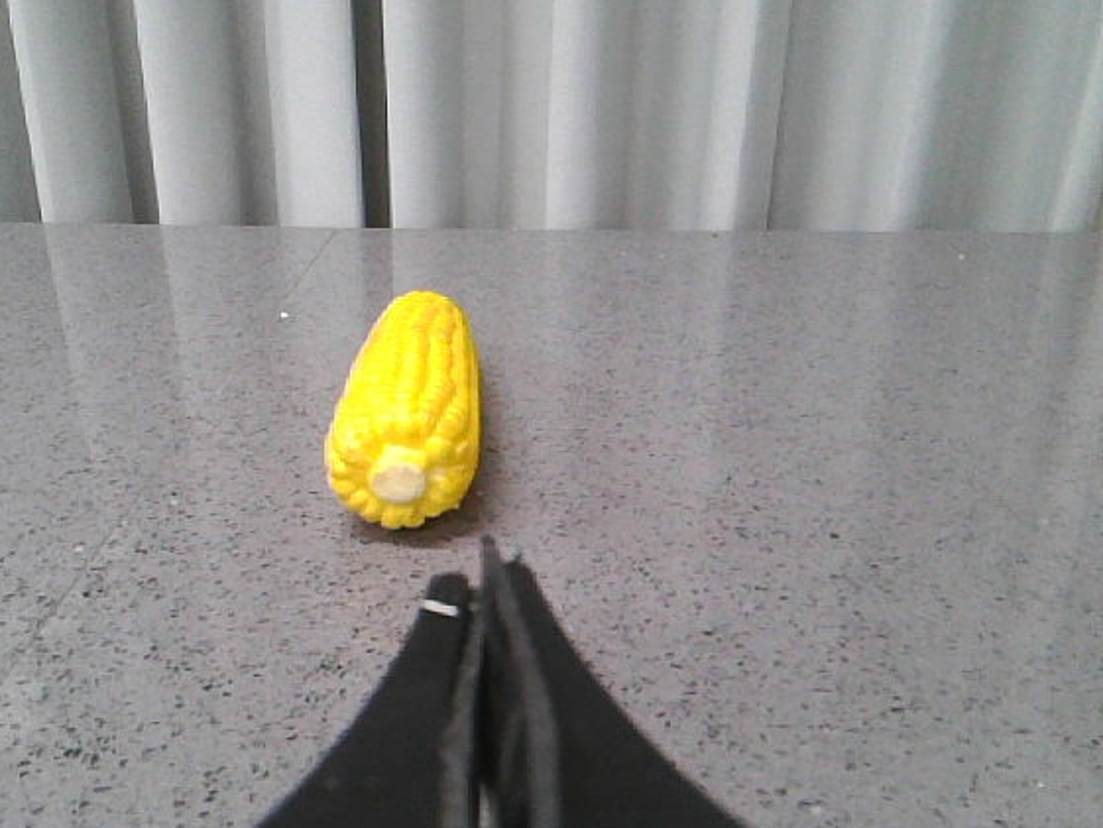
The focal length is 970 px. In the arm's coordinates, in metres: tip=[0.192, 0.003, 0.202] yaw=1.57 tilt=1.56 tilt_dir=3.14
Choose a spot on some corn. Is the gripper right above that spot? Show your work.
Corn: at (409, 408)
Going straight down, the gripper lands: below the picture
Offset right in the picture ≈ -0.025 m
Offset up in the picture ≈ 0.184 m
Picture right, in the arm's axes = (cos(yaw), sin(yaw)) = (cos(1.57), sin(1.57)) = (0.001, 1.000)
Picture up, in the arm's axes = (-sin(yaw), cos(yaw)) = (-1.000, 0.001)
Move = offset right * picture right + offset up * picture up = -0.025 * (0.001, 1.000) + 0.184 * (-1.000, 0.001) = (-0.184, -0.025) m
Goal = tip + move = (0.192, 0.003) + (-0.184, -0.025) = (0.008, -0.022) m
Length of the move = sqrt((-0.184)^2 + (-0.025)^2) = 0.186 m
Lined up (within 0.02 m)? 0.186 >= 0.02, so no
